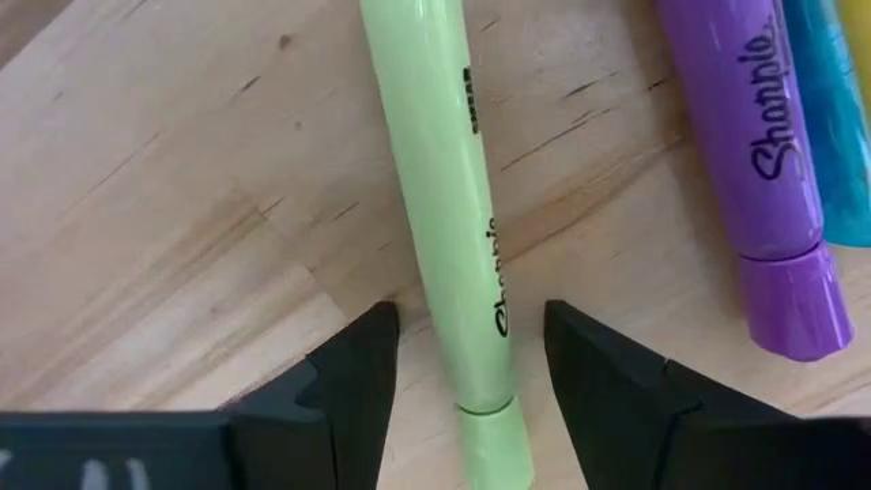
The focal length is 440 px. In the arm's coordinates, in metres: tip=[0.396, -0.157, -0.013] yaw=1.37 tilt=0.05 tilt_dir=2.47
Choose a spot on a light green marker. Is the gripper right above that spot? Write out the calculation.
Light green marker: pixel (436, 164)
Where the gripper would land: (479, 325)
Gap right in the image ≈ -0.012 m
Gap up in the image ≈ 0.043 m
Image right, in the arm's axes = (cos(yaw), sin(yaw)) = (cos(1.37), sin(1.37)) = (0.199, 0.980)
Image up, in the arm's axes = (-sin(yaw), cos(yaw)) = (-0.980, 0.199)
Move = gap right × image right + gap up × image up = -0.012 × (0.199, 0.980) + 0.043 × (-0.980, 0.199) = (-0.045, -0.003) m
Target = tip + move = (0.396, -0.157) + (-0.045, -0.003) = (0.351, -0.160) m
Distance to move = √((-0.045)² + (-0.003)²) = 0.045 m
Lined up (within 0.02 m)? 0.045 ≥ 0.02, so no
